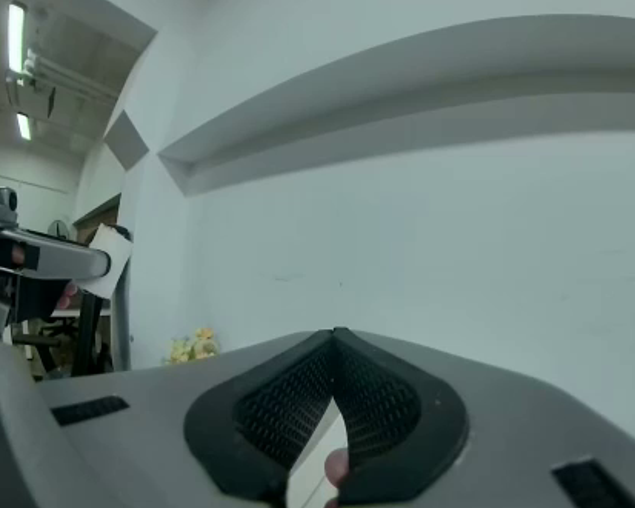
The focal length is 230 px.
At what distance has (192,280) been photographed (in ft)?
2.726

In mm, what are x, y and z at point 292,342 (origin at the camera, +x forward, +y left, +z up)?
(106, 11, -41)

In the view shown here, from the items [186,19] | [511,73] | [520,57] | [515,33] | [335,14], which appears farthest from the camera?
[186,19]

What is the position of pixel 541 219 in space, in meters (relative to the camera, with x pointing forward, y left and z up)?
(0.299, -0.388, 0.045)

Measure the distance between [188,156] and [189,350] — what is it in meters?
0.705

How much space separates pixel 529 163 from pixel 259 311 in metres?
0.710

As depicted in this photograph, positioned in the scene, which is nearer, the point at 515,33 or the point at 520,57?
the point at 515,33

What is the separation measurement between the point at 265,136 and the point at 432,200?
53.9cm

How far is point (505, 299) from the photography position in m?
0.335

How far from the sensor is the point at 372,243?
472 millimetres

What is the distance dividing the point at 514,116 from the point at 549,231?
23.4 centimetres

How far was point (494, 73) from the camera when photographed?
310mm

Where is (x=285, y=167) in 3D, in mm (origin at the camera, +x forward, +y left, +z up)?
(612, 92, 239)

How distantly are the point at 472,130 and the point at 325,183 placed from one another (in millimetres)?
349

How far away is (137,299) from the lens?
0.777 metres

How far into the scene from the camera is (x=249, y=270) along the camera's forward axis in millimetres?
663

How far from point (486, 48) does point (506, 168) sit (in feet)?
0.757

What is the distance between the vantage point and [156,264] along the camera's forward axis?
83.1 centimetres

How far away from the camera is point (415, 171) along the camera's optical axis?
42.5 centimetres

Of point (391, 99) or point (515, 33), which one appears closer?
point (515, 33)

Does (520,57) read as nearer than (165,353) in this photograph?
Yes

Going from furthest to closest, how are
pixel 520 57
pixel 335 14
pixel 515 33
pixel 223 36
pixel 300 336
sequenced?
pixel 223 36, pixel 335 14, pixel 520 57, pixel 515 33, pixel 300 336

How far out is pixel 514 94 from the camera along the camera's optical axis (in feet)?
1.005
